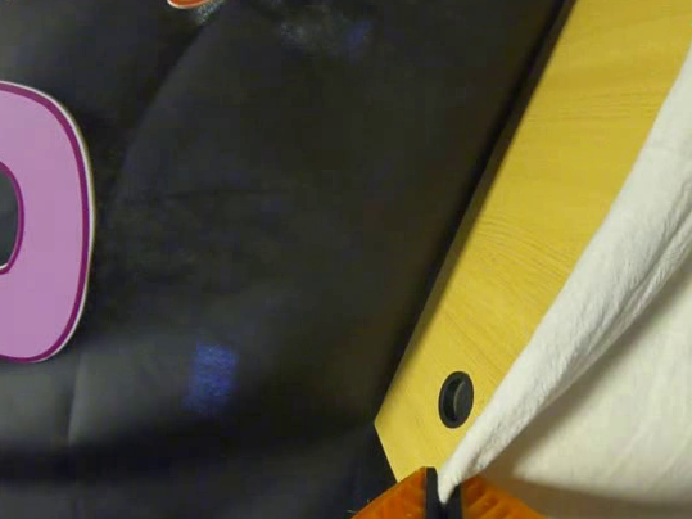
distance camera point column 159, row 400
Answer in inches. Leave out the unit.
13.6
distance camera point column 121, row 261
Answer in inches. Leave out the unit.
12.0
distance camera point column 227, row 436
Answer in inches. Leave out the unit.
14.8
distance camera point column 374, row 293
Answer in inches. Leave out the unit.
15.6
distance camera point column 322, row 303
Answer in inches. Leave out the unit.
15.0
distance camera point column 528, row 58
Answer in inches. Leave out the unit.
14.9
